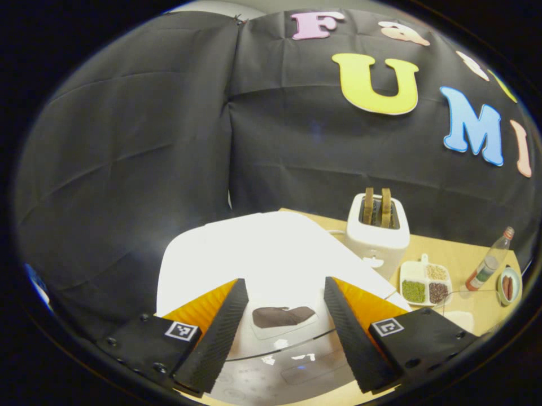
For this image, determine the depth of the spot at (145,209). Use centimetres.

I'd say 58 cm.

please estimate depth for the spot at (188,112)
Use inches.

Maybe 24 in.

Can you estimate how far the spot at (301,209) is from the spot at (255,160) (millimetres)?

It comes to 333 mm.

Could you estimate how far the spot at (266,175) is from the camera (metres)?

Depth: 0.82 m.

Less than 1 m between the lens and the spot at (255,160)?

Yes

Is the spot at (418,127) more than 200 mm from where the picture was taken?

Yes

